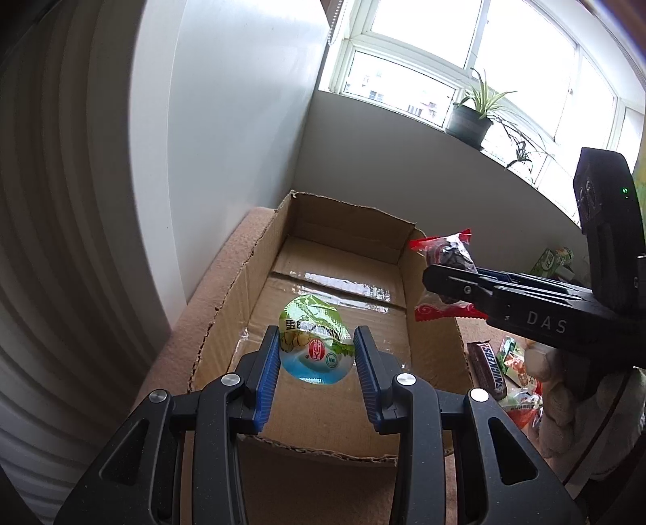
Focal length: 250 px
foreground pick, the point at x=187, y=314 vs the open cardboard box seen at x=226, y=306: open cardboard box seen at x=226, y=306
how much farther the point at x=366, y=233 is than the round green jelly cup seen at x=314, y=343 (cm): 19.7
nearer the camera, the point at x=337, y=225 or the point at x=151, y=372: point at x=151, y=372
the point at x=184, y=341 depth from viewpoint (cm): 17.8
the point at x=240, y=97 depth (from camera) (cm): 19.5
distance from camera to the point at x=519, y=302 (cm): 8.0
distance between the open cardboard box seen at x=226, y=306 and the round green jelly cup seen at x=314, y=343 (cm): 6.7
